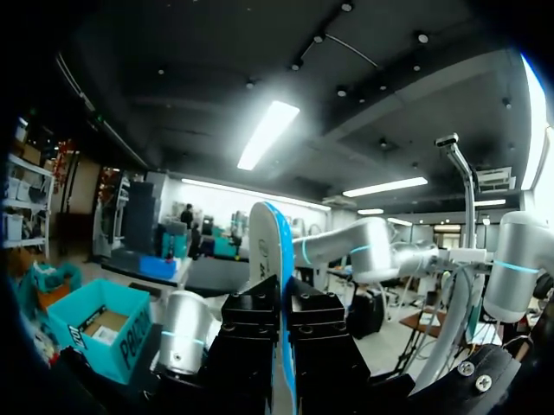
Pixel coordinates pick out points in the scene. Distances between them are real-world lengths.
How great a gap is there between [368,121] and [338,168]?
2453 millimetres

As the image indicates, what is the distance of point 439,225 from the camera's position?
5.071m

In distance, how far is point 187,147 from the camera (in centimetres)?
434.9

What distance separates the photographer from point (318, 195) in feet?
20.527

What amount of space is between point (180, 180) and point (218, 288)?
16.857 ft

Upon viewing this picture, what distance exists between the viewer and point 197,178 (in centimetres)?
514.2

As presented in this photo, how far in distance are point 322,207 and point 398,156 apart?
3395 millimetres

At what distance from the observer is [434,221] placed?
17.411 ft

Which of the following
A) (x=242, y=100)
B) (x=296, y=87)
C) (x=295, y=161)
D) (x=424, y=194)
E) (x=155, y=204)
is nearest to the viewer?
(x=155, y=204)

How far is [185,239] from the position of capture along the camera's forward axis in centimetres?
180.2

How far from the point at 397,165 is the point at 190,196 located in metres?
6.077

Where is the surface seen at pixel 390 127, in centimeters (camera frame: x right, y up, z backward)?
(197.7, 155.2, -262.5)

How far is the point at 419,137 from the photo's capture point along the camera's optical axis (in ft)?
8.395

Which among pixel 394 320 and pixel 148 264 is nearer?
pixel 148 264

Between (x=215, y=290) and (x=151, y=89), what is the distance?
2.932 m

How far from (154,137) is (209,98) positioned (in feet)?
9.112

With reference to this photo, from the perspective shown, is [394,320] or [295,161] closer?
[394,320]

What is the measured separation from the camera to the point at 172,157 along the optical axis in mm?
4904

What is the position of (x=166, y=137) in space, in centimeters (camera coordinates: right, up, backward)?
(-299.3, 196.4, -380.1)

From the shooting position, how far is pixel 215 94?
2.184 m

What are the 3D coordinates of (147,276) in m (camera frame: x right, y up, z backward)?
(-1.048, -0.494, -1.091)

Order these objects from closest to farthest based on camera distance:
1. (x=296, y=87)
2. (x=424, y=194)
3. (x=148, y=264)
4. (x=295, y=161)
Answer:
(x=148, y=264) < (x=296, y=87) < (x=295, y=161) < (x=424, y=194)

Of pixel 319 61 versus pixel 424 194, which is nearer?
pixel 319 61
